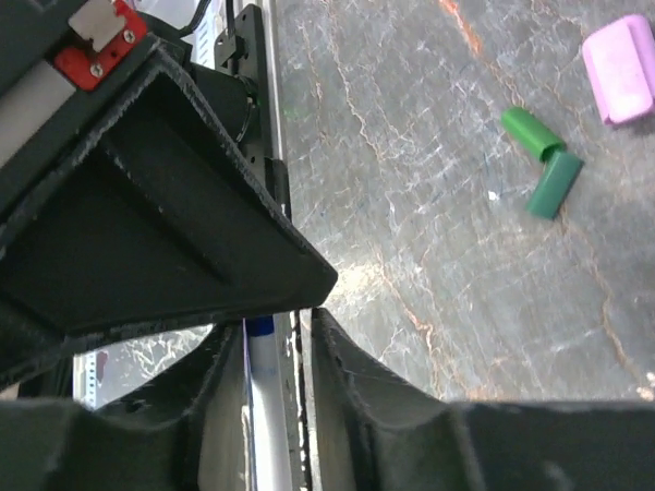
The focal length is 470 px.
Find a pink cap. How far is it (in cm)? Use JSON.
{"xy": [627, 73], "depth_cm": 18.5}
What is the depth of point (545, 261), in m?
0.22
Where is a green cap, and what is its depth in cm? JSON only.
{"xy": [528, 130], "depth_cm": 22.1}
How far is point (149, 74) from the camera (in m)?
0.09
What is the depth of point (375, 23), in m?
0.32
